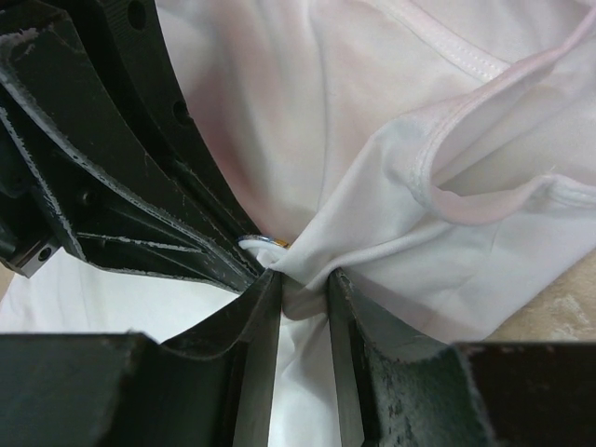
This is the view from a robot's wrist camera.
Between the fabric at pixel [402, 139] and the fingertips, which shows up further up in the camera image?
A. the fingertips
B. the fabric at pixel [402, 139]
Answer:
B. the fabric at pixel [402, 139]
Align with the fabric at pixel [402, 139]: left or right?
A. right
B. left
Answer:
A. right
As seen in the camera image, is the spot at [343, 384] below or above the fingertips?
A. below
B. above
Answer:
A. below
